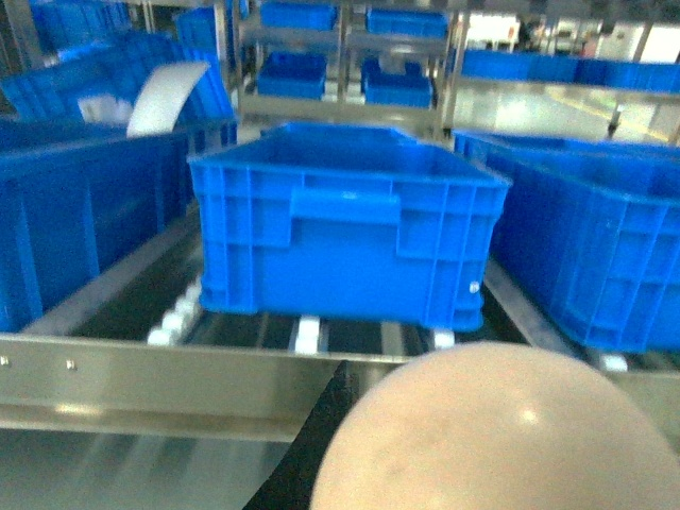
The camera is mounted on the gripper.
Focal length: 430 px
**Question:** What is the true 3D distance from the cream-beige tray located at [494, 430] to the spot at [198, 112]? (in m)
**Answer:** About 0.924 metres.

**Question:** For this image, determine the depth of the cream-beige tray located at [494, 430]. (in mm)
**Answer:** About 71 millimetres.

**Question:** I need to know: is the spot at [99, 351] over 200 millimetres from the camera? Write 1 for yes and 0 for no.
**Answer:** 1

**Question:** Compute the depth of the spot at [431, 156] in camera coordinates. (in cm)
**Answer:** About 73.0 centimetres.

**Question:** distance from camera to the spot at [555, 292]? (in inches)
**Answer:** About 19.5 inches.

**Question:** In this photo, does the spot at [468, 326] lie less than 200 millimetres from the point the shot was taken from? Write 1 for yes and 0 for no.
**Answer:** 0

